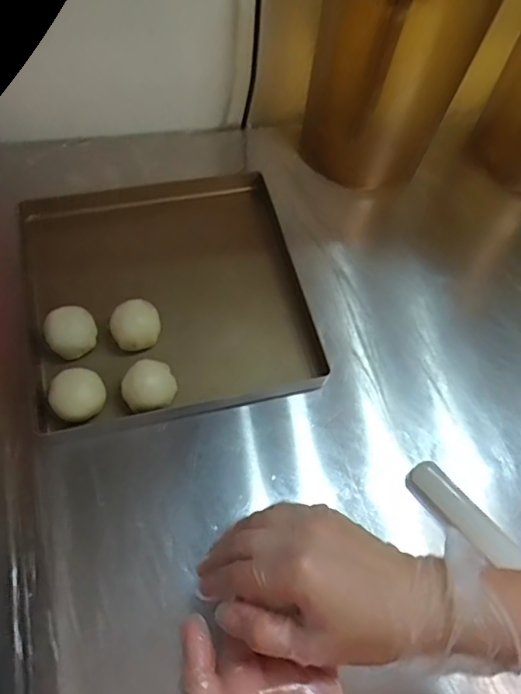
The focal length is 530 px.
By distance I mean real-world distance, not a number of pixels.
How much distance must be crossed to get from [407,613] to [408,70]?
525mm

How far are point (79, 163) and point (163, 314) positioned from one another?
0.835ft

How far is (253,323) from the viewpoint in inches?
22.76

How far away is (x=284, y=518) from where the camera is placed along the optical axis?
306 mm

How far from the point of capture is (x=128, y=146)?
2.270 feet

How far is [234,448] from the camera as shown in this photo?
516 millimetres

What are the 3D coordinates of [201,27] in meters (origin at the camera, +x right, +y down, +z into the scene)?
(-0.081, -0.434, 0.722)

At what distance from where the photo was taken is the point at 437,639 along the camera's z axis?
0.886 ft

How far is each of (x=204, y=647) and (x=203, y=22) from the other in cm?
73.9

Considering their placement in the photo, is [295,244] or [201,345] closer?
[201,345]

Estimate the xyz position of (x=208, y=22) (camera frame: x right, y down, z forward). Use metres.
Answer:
(-0.070, -0.433, 0.707)

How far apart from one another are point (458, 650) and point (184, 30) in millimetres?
790

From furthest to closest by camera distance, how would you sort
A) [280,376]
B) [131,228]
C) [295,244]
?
1. [295,244]
2. [131,228]
3. [280,376]

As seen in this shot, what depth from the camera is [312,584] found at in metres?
0.266

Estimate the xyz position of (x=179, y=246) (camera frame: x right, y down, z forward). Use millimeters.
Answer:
(-93, -115, 609)

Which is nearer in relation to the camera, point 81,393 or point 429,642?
point 429,642

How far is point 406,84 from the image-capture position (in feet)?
1.902

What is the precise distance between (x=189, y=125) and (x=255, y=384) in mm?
506

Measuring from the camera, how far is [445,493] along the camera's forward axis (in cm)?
49.5

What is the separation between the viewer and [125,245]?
60.9cm

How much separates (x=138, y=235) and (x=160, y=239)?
26 mm

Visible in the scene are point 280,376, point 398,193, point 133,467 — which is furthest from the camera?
point 398,193
